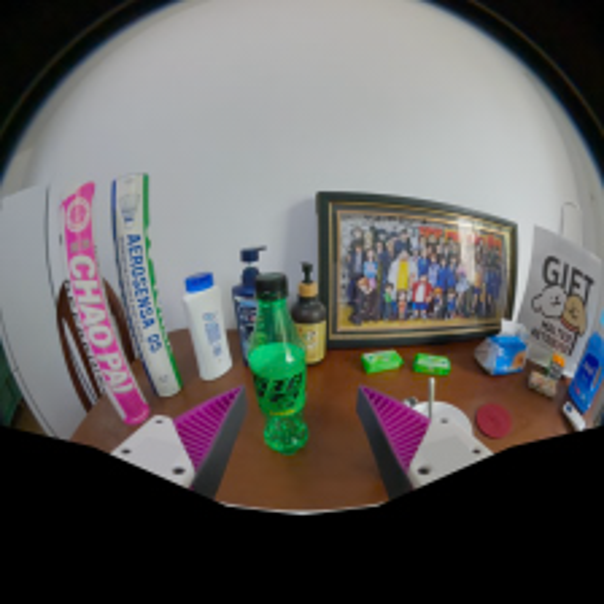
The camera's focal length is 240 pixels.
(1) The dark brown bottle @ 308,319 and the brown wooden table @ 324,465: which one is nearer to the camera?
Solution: The brown wooden table
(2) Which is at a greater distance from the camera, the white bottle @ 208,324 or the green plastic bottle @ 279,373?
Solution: The white bottle
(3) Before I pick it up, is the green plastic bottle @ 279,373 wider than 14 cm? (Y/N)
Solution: N
